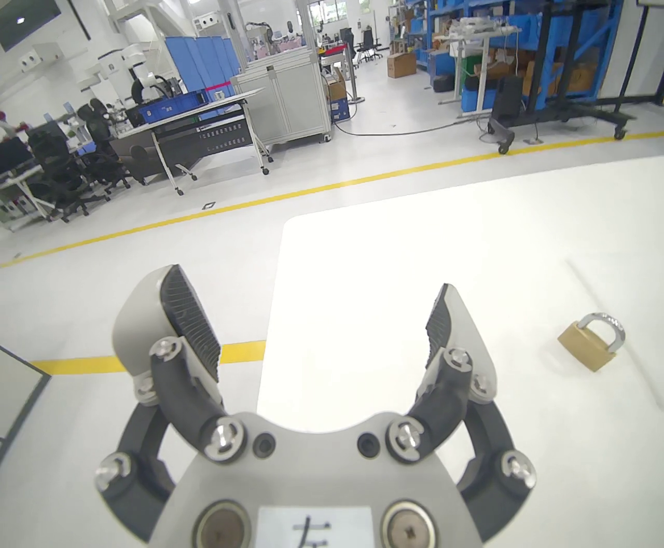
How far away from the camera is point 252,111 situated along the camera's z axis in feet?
9.29

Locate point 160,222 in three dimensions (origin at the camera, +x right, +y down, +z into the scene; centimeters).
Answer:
(-159.0, -50.9, 237.9)

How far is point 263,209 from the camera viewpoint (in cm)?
206.1

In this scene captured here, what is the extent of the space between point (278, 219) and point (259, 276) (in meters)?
0.60

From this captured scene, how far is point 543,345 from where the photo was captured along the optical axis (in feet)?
0.84

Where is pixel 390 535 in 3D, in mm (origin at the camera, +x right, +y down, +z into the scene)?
(14, 54, 47)

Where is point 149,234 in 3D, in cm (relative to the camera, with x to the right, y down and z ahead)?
(-159.9, -36.4, 222.9)

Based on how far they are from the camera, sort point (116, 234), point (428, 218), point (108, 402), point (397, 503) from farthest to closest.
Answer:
point (116, 234) > point (108, 402) > point (428, 218) > point (397, 503)

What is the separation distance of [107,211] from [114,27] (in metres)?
4.80

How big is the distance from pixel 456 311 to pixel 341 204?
1898 millimetres

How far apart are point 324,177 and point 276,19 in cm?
478.5

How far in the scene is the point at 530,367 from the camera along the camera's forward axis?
245 millimetres

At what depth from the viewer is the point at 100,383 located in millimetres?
1203

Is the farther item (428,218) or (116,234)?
(116,234)

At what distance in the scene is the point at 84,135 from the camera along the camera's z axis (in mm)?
3214

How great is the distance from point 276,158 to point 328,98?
1173mm

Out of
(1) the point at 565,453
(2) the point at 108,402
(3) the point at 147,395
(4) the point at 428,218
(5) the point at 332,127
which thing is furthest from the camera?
(5) the point at 332,127

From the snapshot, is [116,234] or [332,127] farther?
[332,127]

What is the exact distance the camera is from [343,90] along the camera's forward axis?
134.79 inches

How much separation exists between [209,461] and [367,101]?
504.9 centimetres

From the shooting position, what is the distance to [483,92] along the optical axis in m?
2.52

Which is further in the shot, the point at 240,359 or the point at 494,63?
the point at 494,63

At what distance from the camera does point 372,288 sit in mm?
357
